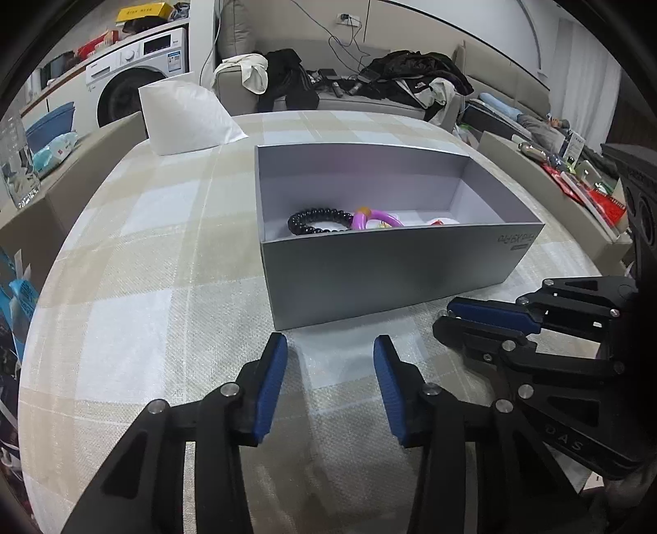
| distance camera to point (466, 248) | 4.6 inches |
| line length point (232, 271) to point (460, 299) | 5.7 inches |
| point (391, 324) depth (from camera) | 5.6 inches |
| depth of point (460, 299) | 5.4 inches |
